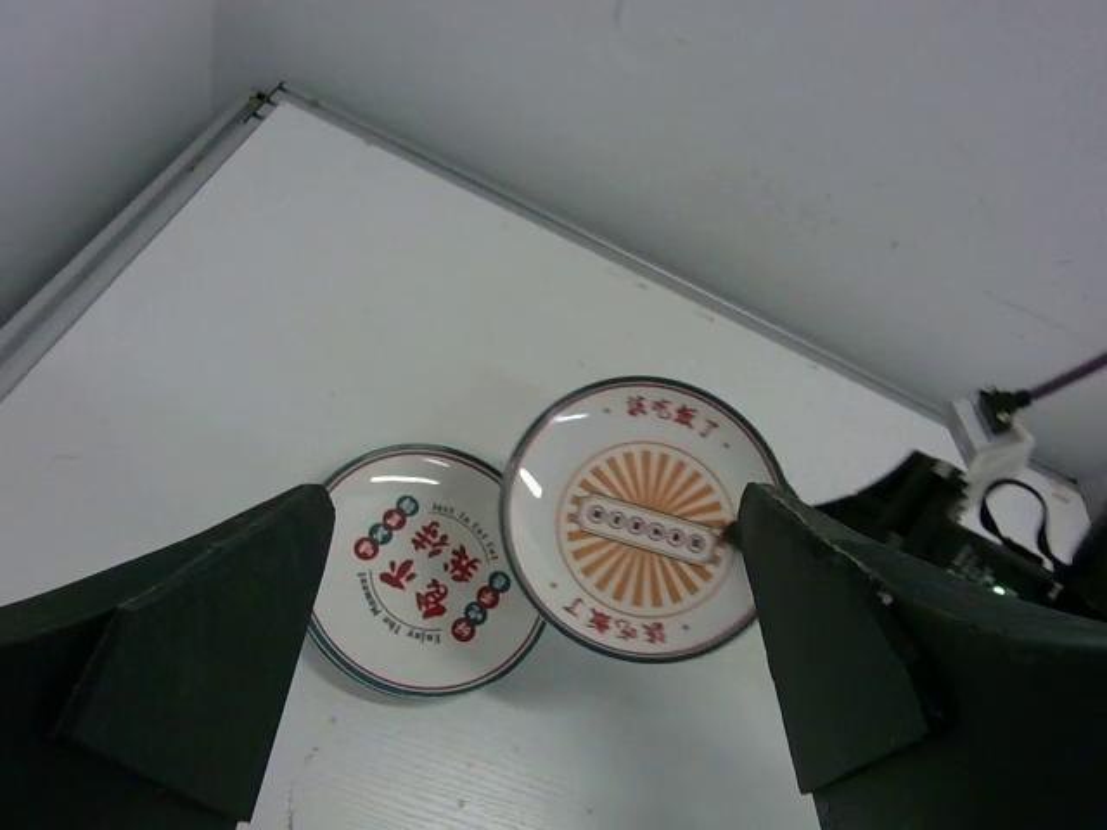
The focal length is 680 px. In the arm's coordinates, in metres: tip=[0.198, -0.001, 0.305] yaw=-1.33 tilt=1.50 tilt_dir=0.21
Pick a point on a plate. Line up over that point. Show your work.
Plate: at (421, 614)
Spot straight below the gripper: (342, 744)
Error right in the picture ≈ 0.037 m
Error up in the picture ≈ 0.084 m
Picture right, in the arm's axes = (cos(yaw), sin(yaw)) = (cos(-1.33), sin(-1.33)) = (0.238, -0.971)
Picture up, in the arm's axes = (-sin(yaw), cos(yaw)) = (0.971, 0.238)
Move = error right · picture right + error up · picture up = 0.037 · (0.238, -0.971) + 0.084 · (0.971, 0.238) = (0.090, -0.016) m
New position = tip + move = (0.198, -0.001) + (0.090, -0.016) = (0.288, -0.017) m
Distance to move = √(0.090² + (-0.016)²) = 0.091 m
Lined up before moving (within 0.02 m)? 0.091 ≥ 0.02, so no
